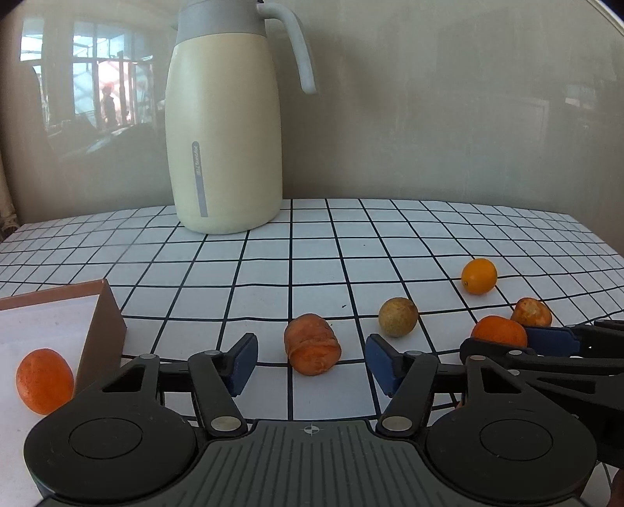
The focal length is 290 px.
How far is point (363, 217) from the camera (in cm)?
35.1
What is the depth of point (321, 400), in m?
0.149
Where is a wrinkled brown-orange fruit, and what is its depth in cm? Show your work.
Location: (312, 347)
Endpoints: (297, 317), (324, 372)
Size in the image = √((324 − 297)² + (372 − 317)²) = 61 px
Actual size ≈ 3.5 cm
Distance = focal length × actual size / size in the image = 290 × 3.5 / 61 = 16.6 cm
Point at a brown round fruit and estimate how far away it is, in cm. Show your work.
Location: (397, 314)
Endpoints: (390, 299), (407, 334)
Size in the image = √((407 − 390)² + (334 − 299)²) = 39 px
Actual size ≈ 2.5 cm
Distance = focal length × actual size / size in the image = 290 × 2.5 / 39 = 18.6 cm
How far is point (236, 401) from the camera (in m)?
0.146
